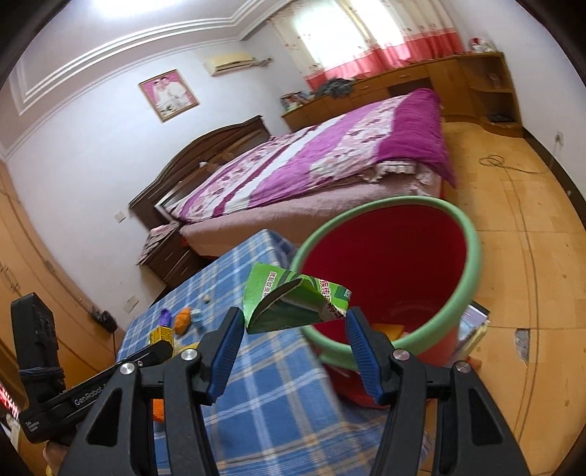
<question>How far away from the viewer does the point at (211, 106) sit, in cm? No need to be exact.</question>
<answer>224 centimeters.</answer>
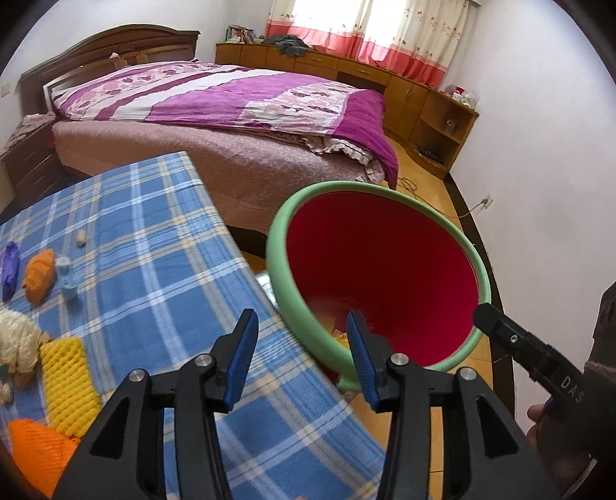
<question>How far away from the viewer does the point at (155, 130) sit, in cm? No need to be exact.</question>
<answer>62 centimeters.</answer>
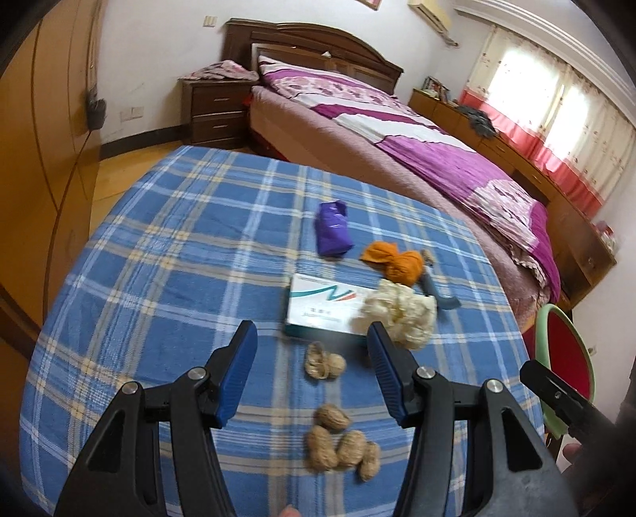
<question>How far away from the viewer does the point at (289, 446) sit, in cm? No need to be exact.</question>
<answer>13 centimeters.</answer>
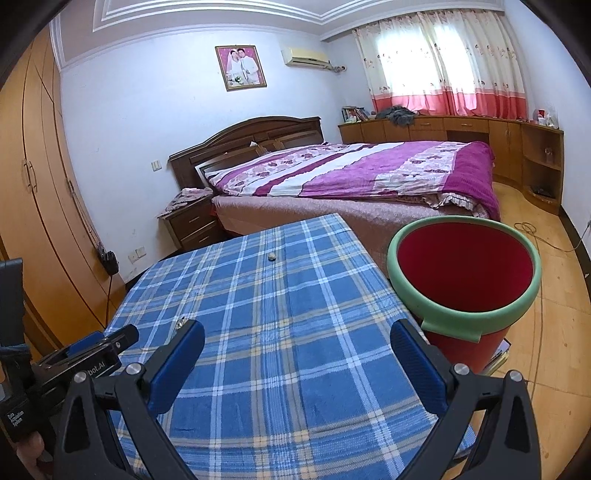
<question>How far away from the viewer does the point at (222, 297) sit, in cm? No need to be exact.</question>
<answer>37 centimeters.</answer>
